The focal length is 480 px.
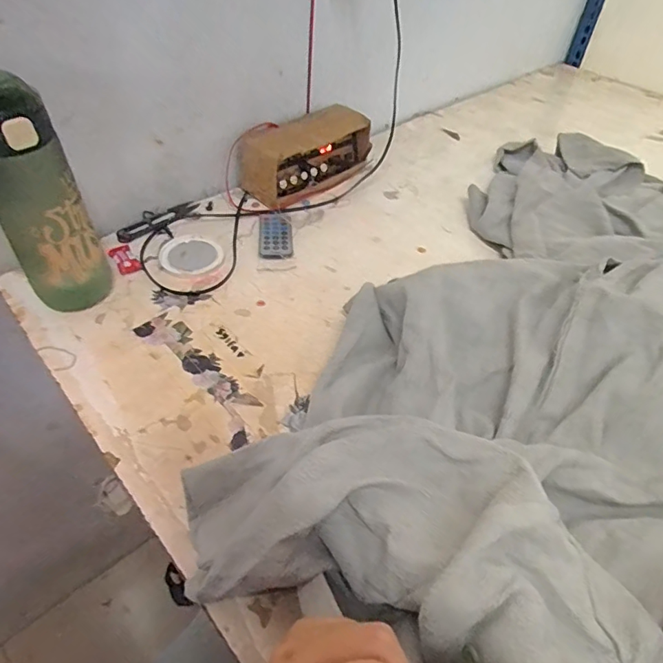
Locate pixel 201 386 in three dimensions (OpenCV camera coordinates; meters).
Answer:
(-0.122, 0.051, 0.451)

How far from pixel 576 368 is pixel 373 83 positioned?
21.11 inches

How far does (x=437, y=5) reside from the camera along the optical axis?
2.646 feet

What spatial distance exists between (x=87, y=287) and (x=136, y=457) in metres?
0.200

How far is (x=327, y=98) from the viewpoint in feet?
2.296

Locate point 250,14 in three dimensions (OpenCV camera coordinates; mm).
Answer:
(-96, -374, 569)

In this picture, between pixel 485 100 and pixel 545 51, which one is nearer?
pixel 485 100

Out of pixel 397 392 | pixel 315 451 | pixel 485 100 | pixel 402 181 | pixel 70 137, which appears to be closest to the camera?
pixel 315 451

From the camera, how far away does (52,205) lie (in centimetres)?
41.9

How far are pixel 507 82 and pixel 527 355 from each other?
2.591 ft

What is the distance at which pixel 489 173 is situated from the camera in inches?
29.02

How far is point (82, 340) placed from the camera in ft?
1.597

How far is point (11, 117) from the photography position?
0.357m

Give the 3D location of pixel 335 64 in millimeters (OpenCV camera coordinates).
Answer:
(5, -372, 674)

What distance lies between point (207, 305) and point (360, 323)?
17.5 centimetres

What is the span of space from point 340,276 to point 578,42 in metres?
0.913

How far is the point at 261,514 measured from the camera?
0.305 meters

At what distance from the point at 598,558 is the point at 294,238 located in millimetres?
447

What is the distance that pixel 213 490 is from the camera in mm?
340

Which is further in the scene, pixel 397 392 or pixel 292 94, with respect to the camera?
pixel 292 94

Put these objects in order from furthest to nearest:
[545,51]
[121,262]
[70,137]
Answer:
1. [545,51]
2. [121,262]
3. [70,137]

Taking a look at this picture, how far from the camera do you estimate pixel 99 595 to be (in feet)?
3.238

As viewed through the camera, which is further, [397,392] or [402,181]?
[402,181]
